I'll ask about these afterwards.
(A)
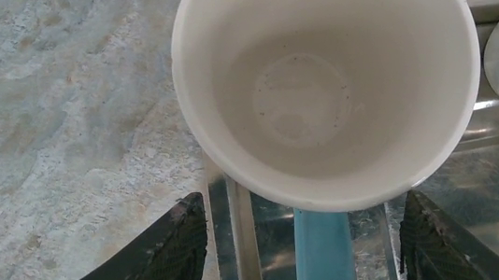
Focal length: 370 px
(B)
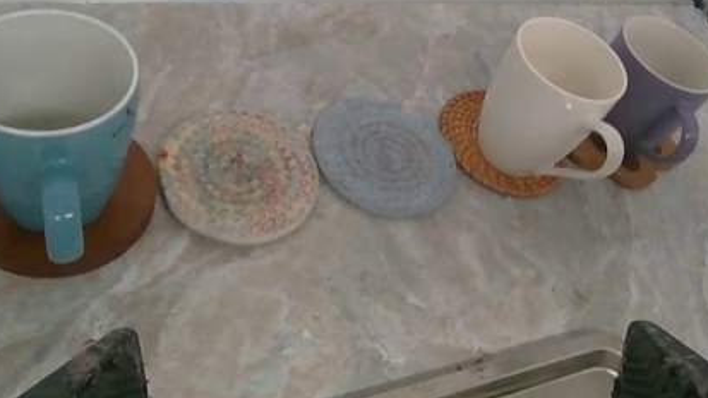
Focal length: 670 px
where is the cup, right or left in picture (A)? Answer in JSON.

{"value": "right"}

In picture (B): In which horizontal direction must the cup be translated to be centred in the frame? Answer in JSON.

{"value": "left"}

